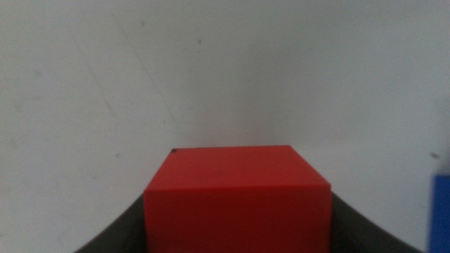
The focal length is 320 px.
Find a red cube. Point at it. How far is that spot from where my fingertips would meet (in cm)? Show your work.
Where the fingertips would meet: at (235, 209), depth ≈ 11.9 cm
Red cube: at (238, 197), depth ≈ 9.7 cm
Forward = object depth - fingertip depth = 9.7 - 11.9 = -2.2 cm
Right of the fingertips ≈ 0.0 cm
Down from the fingertips ≈ -1.0 cm
Total distance = sqrt(forward^2 + right^2 + down^2) = sqrt((-2.2)^2 + 0.0^2 + (-1.0)^2) = 2.4 cm
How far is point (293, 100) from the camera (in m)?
0.180
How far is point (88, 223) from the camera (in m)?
0.177
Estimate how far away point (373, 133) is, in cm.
18.5
